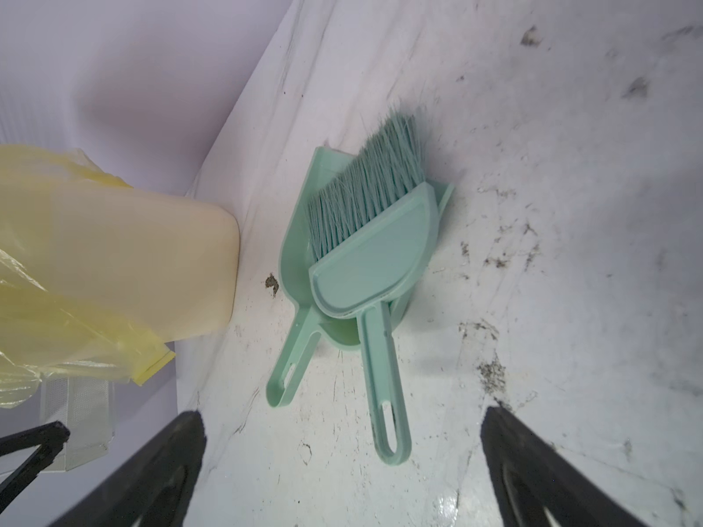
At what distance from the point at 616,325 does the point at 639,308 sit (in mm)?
10

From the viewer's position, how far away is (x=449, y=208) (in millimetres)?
189

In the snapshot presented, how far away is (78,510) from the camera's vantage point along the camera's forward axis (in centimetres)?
6.1

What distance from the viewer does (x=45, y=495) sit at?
56.0 centimetres

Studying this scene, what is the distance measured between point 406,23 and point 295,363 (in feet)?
0.847

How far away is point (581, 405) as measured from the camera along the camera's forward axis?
141 mm

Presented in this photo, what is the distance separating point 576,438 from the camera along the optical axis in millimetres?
143

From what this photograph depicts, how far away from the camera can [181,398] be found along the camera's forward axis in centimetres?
65.9

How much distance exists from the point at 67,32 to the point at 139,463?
490mm

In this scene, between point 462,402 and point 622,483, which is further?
point 462,402

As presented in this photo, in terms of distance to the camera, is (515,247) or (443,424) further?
(443,424)

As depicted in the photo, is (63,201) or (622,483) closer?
(622,483)

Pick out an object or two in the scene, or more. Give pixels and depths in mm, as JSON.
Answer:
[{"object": "yellow bag", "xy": [83, 256], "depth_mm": 298}, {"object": "brush", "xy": [374, 256], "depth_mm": 204}]

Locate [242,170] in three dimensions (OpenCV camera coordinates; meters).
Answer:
(-0.160, -0.127, 0.421)

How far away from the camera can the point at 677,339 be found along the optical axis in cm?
12.0

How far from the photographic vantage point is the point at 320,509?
0.922 feet

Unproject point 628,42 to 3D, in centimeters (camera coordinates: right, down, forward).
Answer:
(11.7, -8.8, 12.8)

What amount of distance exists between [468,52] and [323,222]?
15.0 centimetres
